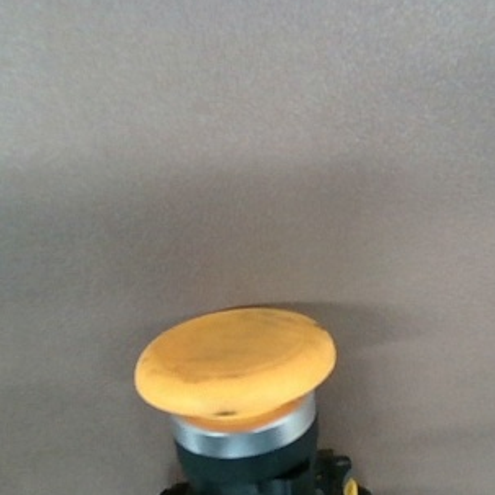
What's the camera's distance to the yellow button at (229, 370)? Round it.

Roughly 5 inches from the viewpoint.

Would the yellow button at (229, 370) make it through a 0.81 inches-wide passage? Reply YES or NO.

NO.

